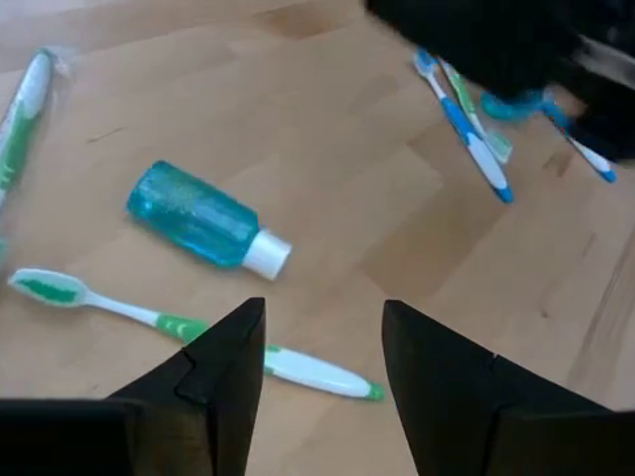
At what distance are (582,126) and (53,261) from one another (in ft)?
0.826

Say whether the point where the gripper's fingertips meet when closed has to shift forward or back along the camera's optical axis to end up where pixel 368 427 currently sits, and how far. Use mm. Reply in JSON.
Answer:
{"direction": "forward", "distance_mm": 102}

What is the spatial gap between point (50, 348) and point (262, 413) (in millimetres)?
99

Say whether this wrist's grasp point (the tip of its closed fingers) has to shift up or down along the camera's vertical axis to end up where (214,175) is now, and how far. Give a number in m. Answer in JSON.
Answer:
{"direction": "up", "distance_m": 0.060}

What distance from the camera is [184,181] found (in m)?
0.223

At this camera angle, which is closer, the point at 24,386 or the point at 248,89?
the point at 24,386

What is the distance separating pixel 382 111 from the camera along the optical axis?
1.229 ft

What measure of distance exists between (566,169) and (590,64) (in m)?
0.267

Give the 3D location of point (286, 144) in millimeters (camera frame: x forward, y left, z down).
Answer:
(307, 23, -67)

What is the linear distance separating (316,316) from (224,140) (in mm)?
136

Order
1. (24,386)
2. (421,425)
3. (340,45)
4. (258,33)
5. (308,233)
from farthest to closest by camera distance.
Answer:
(340,45), (258,33), (308,233), (24,386), (421,425)

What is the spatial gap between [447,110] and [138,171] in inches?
11.33

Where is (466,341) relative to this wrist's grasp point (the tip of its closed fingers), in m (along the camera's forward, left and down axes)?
(-0.027, -0.027, -0.001)

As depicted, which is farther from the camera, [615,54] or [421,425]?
[615,54]

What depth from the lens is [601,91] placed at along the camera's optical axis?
198 mm

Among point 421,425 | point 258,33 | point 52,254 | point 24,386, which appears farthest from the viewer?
point 258,33

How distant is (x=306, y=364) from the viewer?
212 millimetres

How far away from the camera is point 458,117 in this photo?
1.319 feet

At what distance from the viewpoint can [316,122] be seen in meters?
0.334

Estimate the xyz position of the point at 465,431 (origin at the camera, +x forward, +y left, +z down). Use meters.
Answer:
(0.068, -0.023, 0.030)

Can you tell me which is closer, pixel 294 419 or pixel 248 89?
pixel 294 419

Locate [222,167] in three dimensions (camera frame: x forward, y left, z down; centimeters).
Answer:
(27.3, 6.1, -4.6)

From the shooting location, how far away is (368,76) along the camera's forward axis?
39.8 cm

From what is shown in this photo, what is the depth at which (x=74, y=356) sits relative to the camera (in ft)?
0.589

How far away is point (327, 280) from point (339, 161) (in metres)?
0.104

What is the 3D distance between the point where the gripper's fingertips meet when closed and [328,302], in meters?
0.137

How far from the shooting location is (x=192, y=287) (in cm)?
21.9
